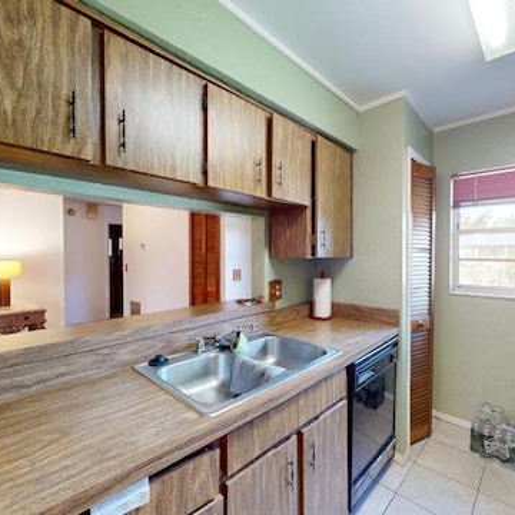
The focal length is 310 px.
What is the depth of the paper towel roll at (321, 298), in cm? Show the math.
Edges: (321, 277), (321, 319)
True span ≈ 30.6 cm
Span in the image = 319 - 277 = 42 px
Depth = focal length * true span / span in the image = 310 * 30.6 / 42 = 225.9 cm
